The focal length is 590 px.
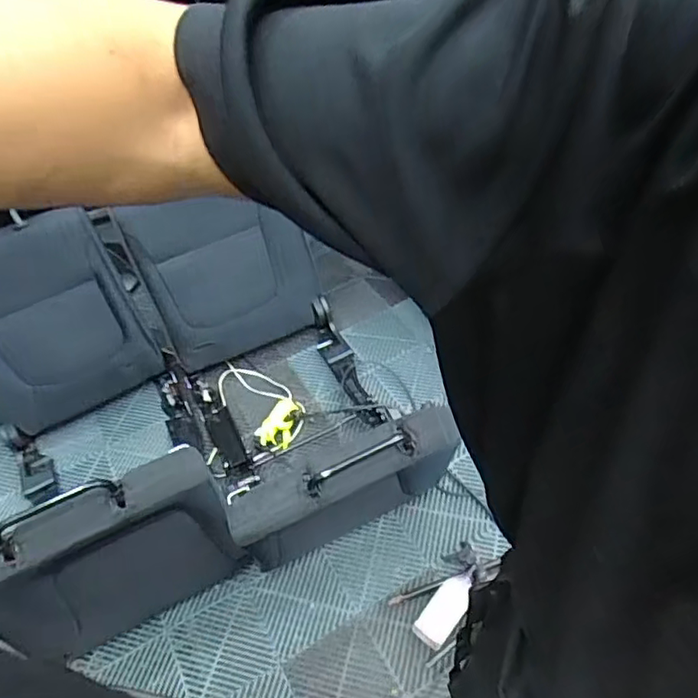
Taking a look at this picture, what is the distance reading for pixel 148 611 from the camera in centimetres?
127.3

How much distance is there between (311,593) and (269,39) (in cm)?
129.8

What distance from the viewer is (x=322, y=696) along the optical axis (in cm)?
119.8

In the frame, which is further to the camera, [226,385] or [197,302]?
[226,385]

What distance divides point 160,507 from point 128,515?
0.059 metres

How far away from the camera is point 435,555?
4.414ft

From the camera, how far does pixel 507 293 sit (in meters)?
0.256

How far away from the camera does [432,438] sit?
1096 millimetres

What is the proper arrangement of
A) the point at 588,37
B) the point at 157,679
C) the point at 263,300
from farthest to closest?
the point at 263,300 > the point at 157,679 > the point at 588,37

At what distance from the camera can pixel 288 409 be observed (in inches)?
63.48

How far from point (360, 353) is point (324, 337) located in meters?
0.125

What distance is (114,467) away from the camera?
160.8cm

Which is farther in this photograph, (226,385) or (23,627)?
(226,385)

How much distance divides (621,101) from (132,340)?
1.529m

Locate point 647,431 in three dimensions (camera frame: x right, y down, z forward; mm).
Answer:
(116, 32, 230)

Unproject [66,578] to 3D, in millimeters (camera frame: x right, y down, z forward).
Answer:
(-519, 422, 1088)

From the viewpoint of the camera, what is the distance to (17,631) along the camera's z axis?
1.093m

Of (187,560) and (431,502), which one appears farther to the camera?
(431,502)

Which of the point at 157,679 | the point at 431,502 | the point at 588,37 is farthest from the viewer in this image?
the point at 431,502

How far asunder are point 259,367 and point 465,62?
155.5 centimetres

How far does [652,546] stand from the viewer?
23.7 cm

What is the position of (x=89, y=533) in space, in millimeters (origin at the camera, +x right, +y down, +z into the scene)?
(-452, 321, 1035)

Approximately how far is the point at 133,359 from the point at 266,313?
1.230ft
